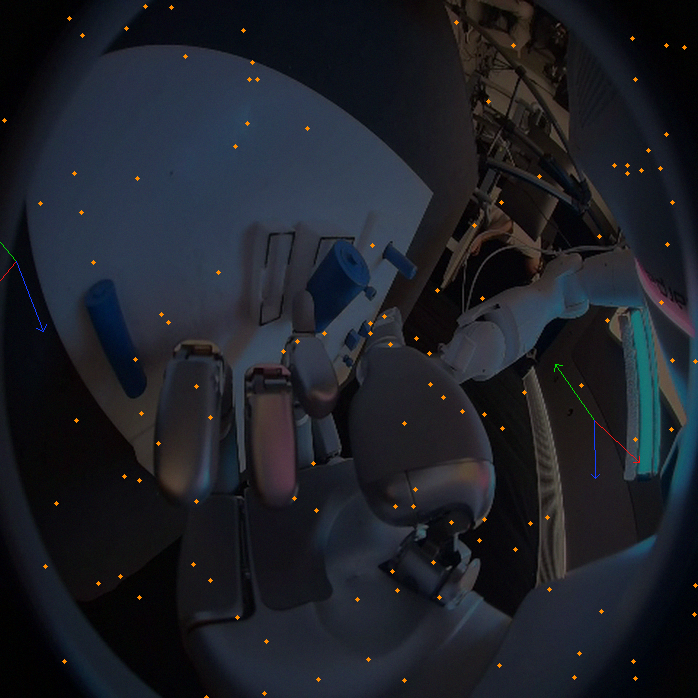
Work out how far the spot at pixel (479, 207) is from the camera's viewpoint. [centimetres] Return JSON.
{"estimate_cm": 115.9}
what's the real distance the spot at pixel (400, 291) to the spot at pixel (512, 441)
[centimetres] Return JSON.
{"estimate_cm": 190.2}
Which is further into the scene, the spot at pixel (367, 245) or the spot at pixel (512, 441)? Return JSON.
{"estimate": "spot at pixel (512, 441)"}
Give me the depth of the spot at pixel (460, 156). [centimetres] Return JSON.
{"estimate_cm": 25.3}
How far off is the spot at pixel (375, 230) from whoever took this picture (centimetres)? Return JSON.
{"estimate_cm": 19.1}
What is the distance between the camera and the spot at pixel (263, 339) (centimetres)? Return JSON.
{"estimate_cm": 15.6}
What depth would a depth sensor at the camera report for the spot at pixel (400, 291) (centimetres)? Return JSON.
{"estimate_cm": 43.6}
